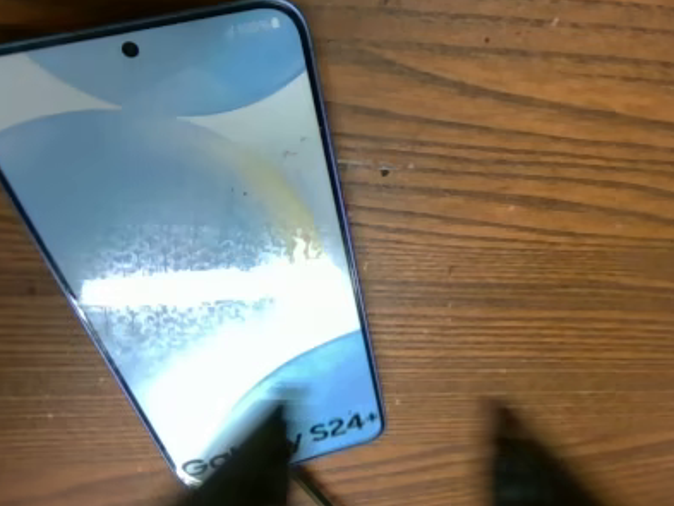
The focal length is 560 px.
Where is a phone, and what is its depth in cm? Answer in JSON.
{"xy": [146, 122], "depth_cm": 12.7}
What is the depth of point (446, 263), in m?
0.181
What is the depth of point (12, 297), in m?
0.158
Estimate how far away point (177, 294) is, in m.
0.153
